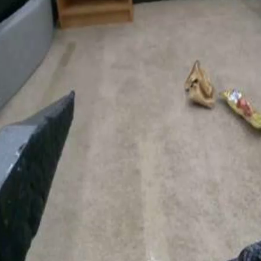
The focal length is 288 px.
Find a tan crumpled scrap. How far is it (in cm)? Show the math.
Pixel: (199, 85)
Edges: (189, 72), (209, 107)
Size in pixels = √((209 - 189)² + (107 - 72)²) = 40 px
True size ≈ 13.2 cm
Depth = focal length · true size / size in pixels = 288 · 13.2 / 40 = 95.0 cm
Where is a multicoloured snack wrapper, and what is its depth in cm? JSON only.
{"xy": [245, 109], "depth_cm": 86.2}
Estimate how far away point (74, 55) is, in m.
1.292
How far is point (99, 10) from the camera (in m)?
1.580
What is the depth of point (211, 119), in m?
0.863
